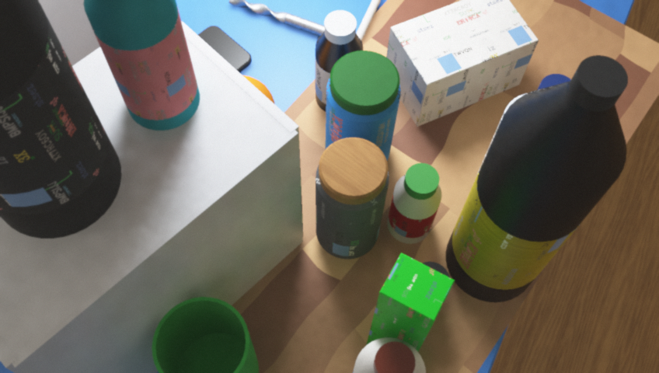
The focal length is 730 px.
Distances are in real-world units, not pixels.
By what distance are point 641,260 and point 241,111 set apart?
112.6 centimetres

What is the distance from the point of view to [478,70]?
728 millimetres

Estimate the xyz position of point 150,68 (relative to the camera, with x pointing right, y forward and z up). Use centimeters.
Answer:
(-11.3, 46.0, 7.4)

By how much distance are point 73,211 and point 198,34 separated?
0.40m

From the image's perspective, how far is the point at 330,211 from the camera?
61.7cm

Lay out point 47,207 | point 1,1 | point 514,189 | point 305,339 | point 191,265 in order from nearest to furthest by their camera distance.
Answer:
point 1,1, point 47,207, point 514,189, point 191,265, point 305,339

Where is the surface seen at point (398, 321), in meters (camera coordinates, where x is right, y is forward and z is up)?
(0.052, 0.549, -0.102)

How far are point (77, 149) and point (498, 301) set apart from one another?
0.42m

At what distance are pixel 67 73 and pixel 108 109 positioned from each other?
137 millimetres

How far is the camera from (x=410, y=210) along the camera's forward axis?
25.75 inches

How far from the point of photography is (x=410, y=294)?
0.52 m

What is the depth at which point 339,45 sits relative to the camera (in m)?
0.69

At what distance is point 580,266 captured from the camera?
1.41m

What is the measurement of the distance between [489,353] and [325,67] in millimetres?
313

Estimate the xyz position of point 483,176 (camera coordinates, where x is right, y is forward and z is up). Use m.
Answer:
(0.116, 0.549, 0.008)

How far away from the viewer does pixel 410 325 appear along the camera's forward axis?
542 mm

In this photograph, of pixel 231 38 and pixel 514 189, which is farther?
pixel 231 38

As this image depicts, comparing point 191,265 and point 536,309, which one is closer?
point 191,265

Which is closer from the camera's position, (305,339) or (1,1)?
(1,1)

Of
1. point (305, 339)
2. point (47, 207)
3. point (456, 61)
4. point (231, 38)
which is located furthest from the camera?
point (231, 38)

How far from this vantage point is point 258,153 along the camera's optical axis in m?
0.52

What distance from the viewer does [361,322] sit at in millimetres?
683

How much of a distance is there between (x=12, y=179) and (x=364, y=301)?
14.56 inches
